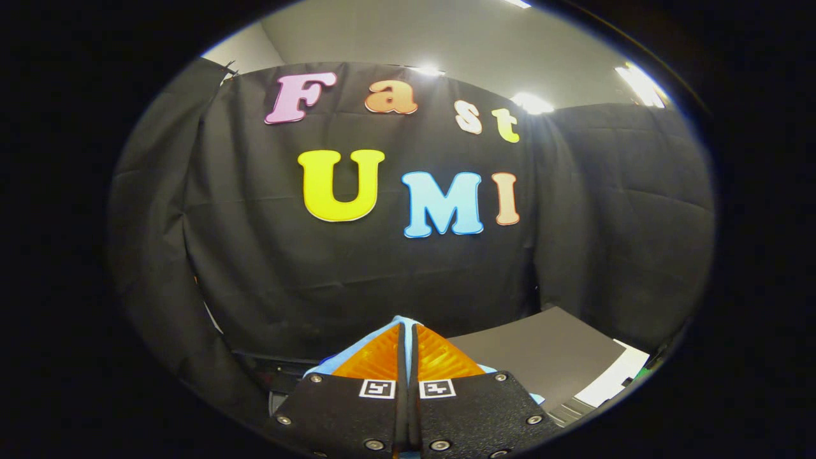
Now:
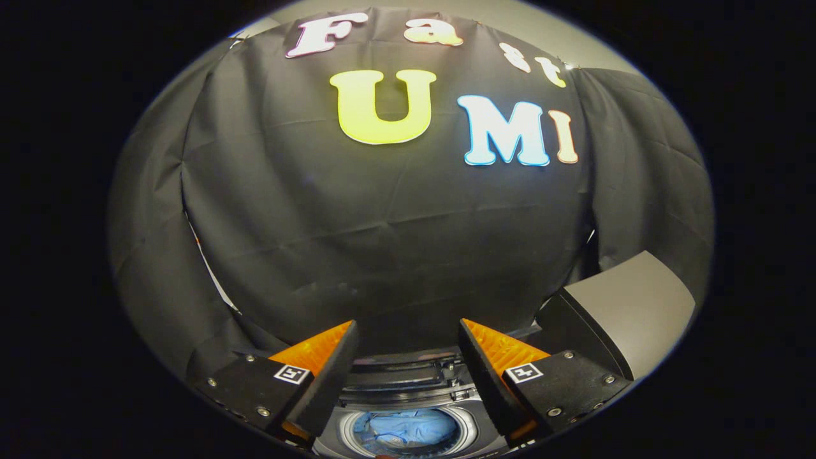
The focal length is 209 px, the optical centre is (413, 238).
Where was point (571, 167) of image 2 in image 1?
[511, 227]
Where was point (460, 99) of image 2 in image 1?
[404, 177]
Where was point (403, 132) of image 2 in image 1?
[354, 212]
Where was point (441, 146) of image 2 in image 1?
[386, 221]
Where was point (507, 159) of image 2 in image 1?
[442, 231]
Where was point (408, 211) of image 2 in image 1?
[356, 273]
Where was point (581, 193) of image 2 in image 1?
[526, 248]
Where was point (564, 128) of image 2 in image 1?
[507, 190]
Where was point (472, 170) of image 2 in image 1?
[411, 241]
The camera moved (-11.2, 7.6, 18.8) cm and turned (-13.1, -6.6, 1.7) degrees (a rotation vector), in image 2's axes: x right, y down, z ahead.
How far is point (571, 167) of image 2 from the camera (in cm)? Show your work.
In image 1: (511, 227)
Lens distortion: too large to triangulate
Depth by eye ≈ 69.4 cm
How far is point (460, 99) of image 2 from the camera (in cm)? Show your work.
In image 1: (404, 177)
Lens distortion: too large to triangulate
Depth by eye ≈ 53.3 cm
